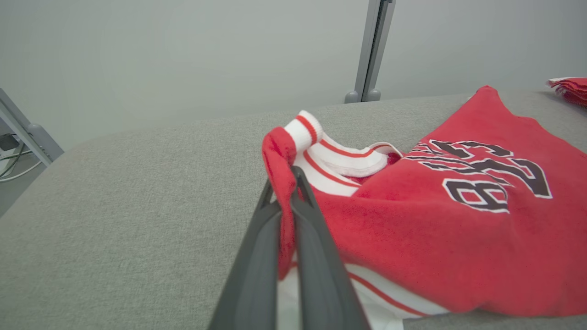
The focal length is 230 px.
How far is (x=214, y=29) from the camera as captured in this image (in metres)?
0.517

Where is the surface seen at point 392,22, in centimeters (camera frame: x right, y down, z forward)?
(24.9, -34.2, 55.1)

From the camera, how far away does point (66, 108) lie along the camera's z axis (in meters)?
0.599

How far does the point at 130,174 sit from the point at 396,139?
1.142 ft

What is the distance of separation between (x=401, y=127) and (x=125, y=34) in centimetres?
61.8

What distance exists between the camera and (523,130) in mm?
276

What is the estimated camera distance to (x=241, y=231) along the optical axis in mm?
211

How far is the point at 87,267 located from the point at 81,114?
25.06 inches

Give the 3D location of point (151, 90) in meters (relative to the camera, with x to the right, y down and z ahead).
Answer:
(-0.380, -0.184, 0.597)

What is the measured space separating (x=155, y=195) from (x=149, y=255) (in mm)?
74

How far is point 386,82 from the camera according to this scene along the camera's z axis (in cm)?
66.3

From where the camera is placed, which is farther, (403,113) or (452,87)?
(452,87)

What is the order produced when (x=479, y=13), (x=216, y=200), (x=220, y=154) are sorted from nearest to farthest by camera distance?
(x=216, y=200) → (x=220, y=154) → (x=479, y=13)

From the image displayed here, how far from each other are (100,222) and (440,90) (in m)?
0.861

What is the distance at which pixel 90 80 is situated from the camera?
0.559 metres

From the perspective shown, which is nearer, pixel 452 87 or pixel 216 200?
pixel 216 200

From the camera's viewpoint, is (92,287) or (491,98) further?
(491,98)

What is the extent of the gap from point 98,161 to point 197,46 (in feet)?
1.178

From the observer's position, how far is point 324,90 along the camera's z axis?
2.150 ft

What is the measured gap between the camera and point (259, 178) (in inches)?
10.13

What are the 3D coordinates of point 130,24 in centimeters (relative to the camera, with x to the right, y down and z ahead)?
(-36.4, -30.3, 48.9)

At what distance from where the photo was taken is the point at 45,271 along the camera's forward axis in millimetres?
193

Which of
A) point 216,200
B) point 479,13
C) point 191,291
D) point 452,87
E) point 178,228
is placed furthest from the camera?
point 452,87
